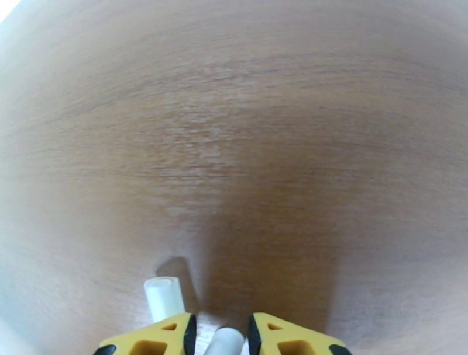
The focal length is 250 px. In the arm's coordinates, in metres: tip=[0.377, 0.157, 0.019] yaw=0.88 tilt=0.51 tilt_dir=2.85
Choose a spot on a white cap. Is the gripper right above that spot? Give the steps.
White cap: at (163, 291)
Going straight down, the gripper lands at: (238, 307)
Gap right in the image: about -0.028 m
Gap up in the image: about 0.010 m
Image right, in the arm's axes = (cos(yaw), sin(yaw)) = (cos(0.88), sin(0.88)) = (0.637, 0.771)
Image up, in the arm's axes = (-sin(yaw), cos(yaw)) = (-0.771, 0.637)
Move = gap right * image right + gap up * image up = -0.028 * (0.637, 0.771) + 0.010 * (-0.771, 0.637) = (-0.026, -0.015) m
Target = tip + move = (0.377, 0.157) + (-0.026, -0.015) = (0.351, 0.142) m
Distance to move = sqrt((-0.026)^2 + (-0.015)^2) = 0.030 m
Lined up (within 0.02 m)? 0.030 >= 0.02, so no
